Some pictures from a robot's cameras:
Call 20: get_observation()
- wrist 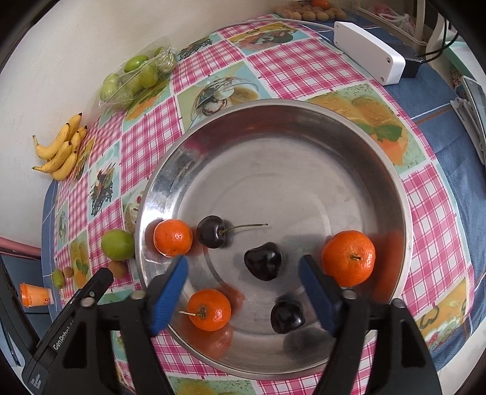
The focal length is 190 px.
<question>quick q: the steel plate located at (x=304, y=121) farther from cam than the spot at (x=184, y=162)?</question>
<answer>nope</answer>
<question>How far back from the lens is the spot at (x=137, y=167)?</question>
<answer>9.3 inches</answer>
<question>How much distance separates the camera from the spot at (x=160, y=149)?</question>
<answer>9.0 inches</answer>
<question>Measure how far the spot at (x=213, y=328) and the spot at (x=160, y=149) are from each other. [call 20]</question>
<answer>8.8 inches</answer>
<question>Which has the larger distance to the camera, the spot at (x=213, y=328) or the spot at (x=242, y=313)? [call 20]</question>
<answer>the spot at (x=242, y=313)</answer>
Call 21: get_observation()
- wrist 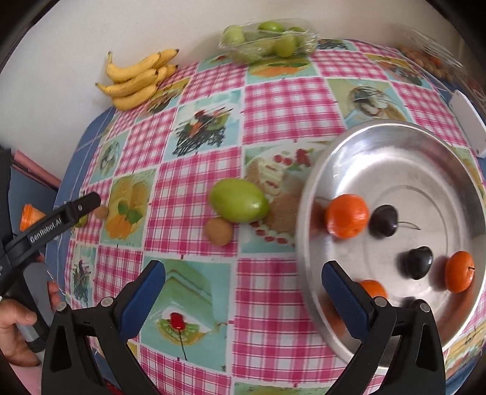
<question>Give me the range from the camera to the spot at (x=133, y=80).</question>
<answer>12.3 inches</answer>
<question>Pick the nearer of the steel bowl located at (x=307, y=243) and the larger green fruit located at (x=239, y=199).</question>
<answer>the steel bowl</answer>
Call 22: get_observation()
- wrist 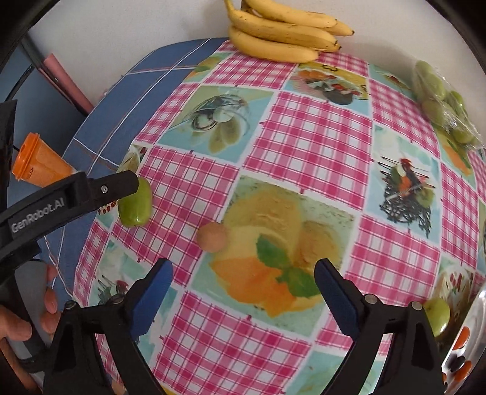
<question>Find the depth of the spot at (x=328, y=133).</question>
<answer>7.0 inches</answer>
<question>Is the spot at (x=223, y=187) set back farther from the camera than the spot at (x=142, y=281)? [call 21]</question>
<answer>yep</answer>
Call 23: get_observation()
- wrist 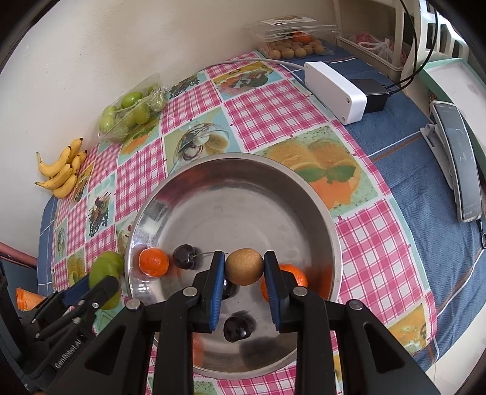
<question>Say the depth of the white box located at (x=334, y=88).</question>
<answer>7.4 inches</answer>
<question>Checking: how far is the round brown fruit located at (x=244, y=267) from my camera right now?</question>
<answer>4.4 inches</answer>
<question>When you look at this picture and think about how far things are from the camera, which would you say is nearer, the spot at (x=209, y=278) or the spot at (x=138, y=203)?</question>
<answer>the spot at (x=209, y=278)</answer>
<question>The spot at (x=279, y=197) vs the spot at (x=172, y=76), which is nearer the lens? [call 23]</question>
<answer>the spot at (x=279, y=197)</answer>
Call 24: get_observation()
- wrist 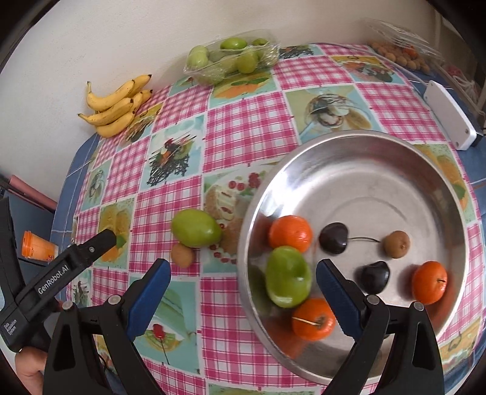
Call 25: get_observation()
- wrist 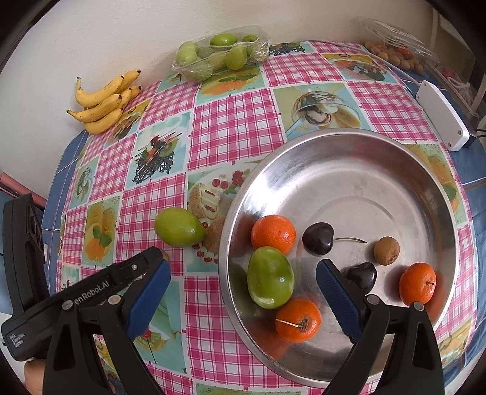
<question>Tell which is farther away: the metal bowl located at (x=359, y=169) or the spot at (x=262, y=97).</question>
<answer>the spot at (x=262, y=97)</answer>
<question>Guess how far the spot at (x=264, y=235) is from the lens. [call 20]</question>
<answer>6.3 inches</answer>
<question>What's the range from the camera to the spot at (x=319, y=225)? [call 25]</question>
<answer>5.9 inches</answer>
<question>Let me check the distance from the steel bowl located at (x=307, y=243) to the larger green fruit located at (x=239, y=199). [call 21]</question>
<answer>2.6 inches</answer>
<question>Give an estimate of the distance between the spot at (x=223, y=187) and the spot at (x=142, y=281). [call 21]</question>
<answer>4.1 inches</answer>
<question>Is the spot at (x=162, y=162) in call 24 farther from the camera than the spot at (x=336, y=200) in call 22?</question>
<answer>yep</answer>
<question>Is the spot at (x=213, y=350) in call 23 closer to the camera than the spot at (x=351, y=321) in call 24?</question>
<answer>nope</answer>
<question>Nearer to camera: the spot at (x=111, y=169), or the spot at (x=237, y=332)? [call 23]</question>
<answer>the spot at (x=237, y=332)</answer>
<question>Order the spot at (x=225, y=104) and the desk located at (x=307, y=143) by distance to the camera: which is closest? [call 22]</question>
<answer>the desk located at (x=307, y=143)</answer>
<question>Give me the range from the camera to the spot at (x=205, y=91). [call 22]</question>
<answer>9.1 inches</answer>
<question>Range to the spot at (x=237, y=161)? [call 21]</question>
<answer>8.2 inches</answer>
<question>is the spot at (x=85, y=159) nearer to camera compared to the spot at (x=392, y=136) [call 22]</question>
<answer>nope</answer>
